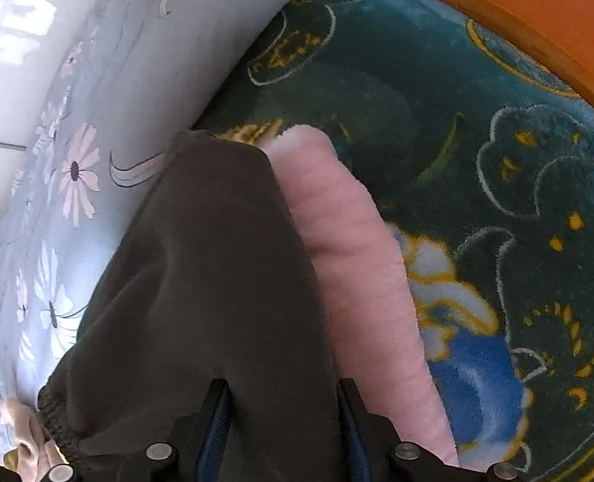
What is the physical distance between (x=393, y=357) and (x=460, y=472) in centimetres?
8.2

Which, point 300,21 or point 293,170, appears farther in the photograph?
point 300,21

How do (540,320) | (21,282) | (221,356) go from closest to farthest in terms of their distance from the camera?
(221,356), (540,320), (21,282)

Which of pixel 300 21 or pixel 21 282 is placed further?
pixel 21 282

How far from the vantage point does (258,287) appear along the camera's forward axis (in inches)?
4.80

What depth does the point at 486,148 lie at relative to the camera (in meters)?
0.176

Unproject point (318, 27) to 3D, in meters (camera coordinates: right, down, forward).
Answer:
(0.022, -0.188, 0.252)

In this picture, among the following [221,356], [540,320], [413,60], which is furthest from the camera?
[413,60]

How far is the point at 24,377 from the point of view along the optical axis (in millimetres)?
582

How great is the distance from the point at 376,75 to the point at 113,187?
0.282m

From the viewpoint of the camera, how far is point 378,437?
8.0 cm

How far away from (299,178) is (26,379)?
2.791 feet

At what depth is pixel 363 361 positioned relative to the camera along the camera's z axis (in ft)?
0.486

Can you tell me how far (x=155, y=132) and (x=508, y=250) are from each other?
31.6cm

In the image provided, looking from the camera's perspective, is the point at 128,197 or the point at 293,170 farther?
the point at 128,197

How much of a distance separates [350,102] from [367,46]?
52 millimetres

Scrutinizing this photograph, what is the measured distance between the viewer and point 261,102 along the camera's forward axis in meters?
0.277

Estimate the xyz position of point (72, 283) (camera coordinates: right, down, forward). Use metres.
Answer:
(-0.301, 0.047, 0.382)

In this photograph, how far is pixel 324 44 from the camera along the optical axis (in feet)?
0.811

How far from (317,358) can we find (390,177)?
5.35 inches

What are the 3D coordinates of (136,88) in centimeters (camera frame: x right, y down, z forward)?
(-15.7, -16.2, 29.3)

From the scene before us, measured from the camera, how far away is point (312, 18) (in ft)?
0.844

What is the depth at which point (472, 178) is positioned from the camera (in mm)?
179
